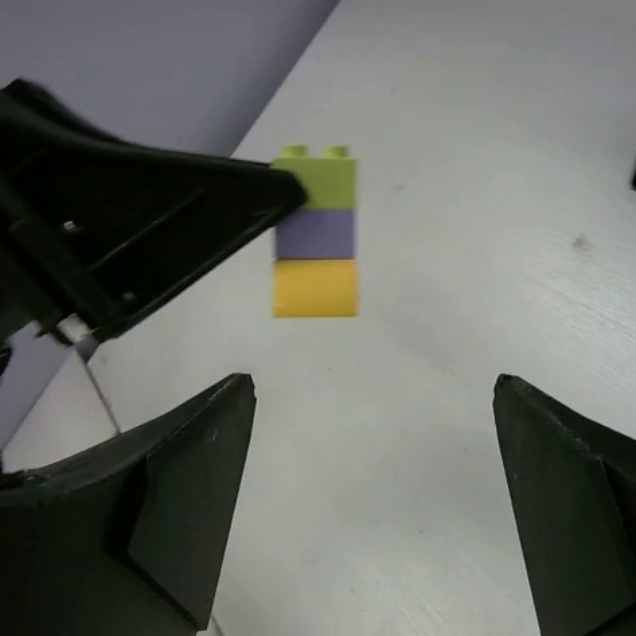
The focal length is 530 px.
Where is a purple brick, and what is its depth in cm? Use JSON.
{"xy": [312, 233], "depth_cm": 20.4}
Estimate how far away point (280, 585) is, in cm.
43.7
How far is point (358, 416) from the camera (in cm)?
45.3
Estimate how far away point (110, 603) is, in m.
0.073
